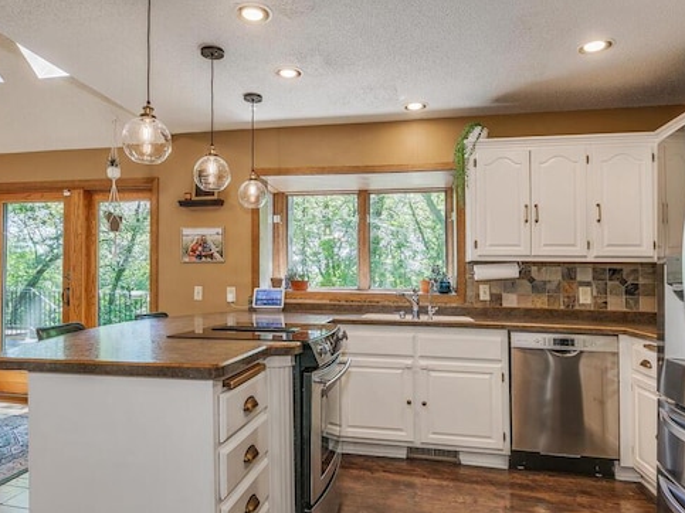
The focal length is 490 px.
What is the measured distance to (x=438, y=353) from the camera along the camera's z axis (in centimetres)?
320

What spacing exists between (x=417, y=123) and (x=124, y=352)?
9.67 ft

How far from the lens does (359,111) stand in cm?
366

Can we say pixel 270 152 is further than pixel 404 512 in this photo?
Yes

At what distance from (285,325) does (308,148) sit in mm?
1872

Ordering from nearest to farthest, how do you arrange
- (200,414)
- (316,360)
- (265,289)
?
1. (200,414)
2. (316,360)
3. (265,289)

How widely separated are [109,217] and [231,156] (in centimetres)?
123

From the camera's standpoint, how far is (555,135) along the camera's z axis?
3.65 m

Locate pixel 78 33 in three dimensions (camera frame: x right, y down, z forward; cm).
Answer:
(-131, -110, 240)

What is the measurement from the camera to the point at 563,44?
2.69m

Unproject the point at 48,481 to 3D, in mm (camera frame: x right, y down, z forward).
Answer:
(-905, 692, 1392)

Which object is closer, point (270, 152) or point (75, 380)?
point (75, 380)

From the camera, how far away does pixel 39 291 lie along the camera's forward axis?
451 centimetres

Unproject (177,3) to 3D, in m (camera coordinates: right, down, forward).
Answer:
(-0.72, -1.10, 2.16)

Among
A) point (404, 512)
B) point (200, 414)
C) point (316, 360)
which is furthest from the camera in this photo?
point (404, 512)

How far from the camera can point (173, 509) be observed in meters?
1.34

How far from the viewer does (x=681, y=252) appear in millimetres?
1886

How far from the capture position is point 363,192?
14.1ft

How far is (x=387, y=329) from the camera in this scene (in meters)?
3.26

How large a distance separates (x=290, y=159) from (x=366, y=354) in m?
1.71

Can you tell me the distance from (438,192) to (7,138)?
154 inches

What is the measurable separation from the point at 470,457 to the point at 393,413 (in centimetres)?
56

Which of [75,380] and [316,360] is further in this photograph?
[316,360]
